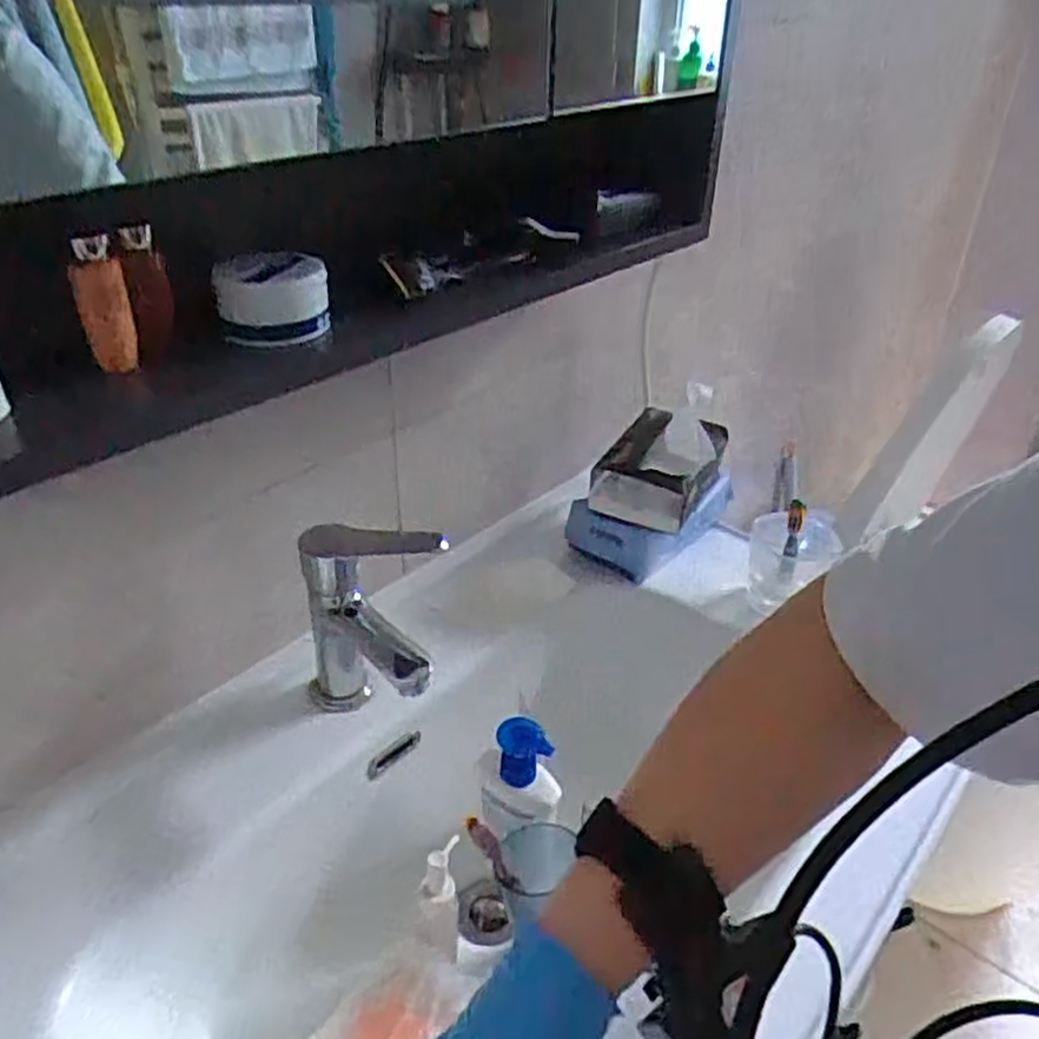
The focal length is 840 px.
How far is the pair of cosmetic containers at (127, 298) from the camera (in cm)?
47.5
